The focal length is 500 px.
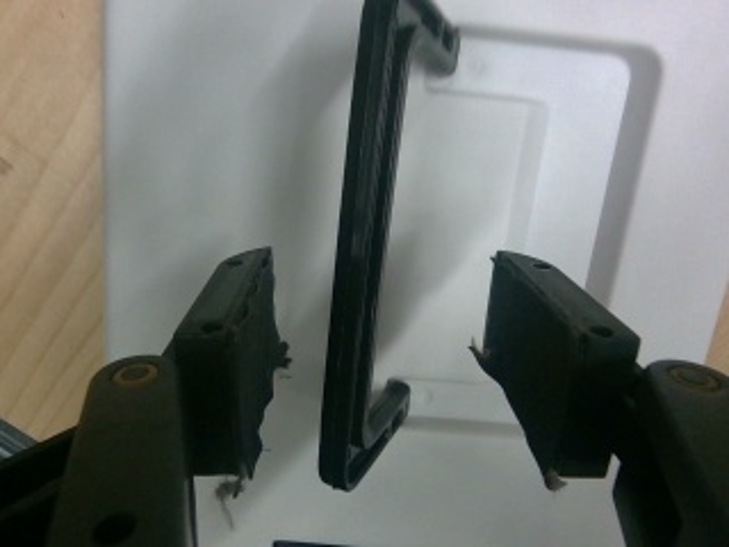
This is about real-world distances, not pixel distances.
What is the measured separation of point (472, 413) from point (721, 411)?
0.107 m

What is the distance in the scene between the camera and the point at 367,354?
0.348ft

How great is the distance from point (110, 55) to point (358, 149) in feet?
0.336

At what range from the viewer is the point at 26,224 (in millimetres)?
157

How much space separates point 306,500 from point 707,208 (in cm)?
16.2

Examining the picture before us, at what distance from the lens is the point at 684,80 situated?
150 millimetres

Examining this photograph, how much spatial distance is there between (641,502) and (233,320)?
64 mm

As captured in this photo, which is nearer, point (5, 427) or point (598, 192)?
point (598, 192)

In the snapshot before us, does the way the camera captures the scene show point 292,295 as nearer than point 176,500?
No

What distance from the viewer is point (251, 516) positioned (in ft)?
0.574

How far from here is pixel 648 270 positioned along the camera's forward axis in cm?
15.8

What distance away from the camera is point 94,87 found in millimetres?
148

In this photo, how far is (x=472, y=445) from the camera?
170mm

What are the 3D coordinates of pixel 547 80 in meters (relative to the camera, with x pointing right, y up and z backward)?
(0.053, 0.056, -0.147)

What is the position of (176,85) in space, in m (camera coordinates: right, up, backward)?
(-0.058, 0.058, -0.149)

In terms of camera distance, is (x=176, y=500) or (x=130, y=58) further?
(x=130, y=58)

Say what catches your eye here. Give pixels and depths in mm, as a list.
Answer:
- black handle (367, 229): 96 mm

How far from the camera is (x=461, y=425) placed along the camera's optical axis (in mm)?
168
